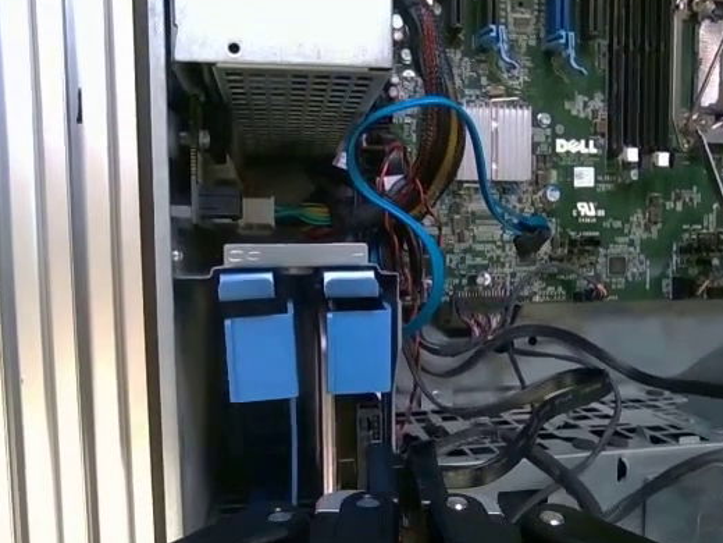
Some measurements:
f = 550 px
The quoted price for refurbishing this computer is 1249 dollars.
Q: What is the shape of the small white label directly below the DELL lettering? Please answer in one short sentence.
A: The label is roughly square.
Q: Estimate how far from the lens the point at (358, 351) is. Give it in millimetres.
A: 171
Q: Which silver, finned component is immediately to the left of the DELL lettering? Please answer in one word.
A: Heatsink
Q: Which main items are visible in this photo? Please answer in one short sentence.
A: The photo shows an open computer case with a green circuit board, a metal power supply, blue plastic parts, and black and blue cables.
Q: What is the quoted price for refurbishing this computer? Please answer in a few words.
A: 1249 dollars
